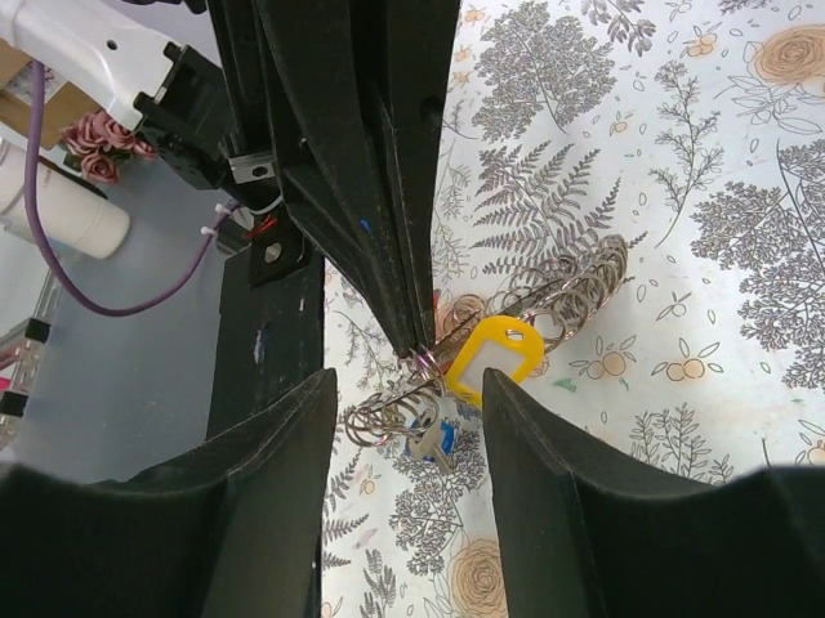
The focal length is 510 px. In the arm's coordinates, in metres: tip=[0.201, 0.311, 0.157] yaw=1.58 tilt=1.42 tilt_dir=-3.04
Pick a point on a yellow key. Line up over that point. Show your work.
Yellow key: pixel (505, 344)
Spot straight below the gripper: (559, 471)
Offset right in the image ≈ 0.026 m, after correcting for the viewing angle (in raw pixels, the point is left of the landing spot)
Offset up in the image ≈ 0.012 m
Image right, in the arm's axes = (cos(yaw), sin(yaw)) = (cos(1.58), sin(1.58)) = (-0.009, 1.000)
Image up, in the arm's axes = (-sin(yaw), cos(yaw)) = (-1.000, -0.009)
Move = offset right × image right + offset up × image up = 0.026 × (-0.009, 1.000) + 0.012 × (-1.000, -0.009) = (-0.012, 0.026) m
Goal = tip + move = (0.201, 0.311) + (-0.012, 0.026) = (0.189, 0.337) m
Length of the move = √((-0.012)² + 0.026²) = 0.029 m
Lined up to begin with (within 0.02 m)? 0.029 ≥ 0.02, so no
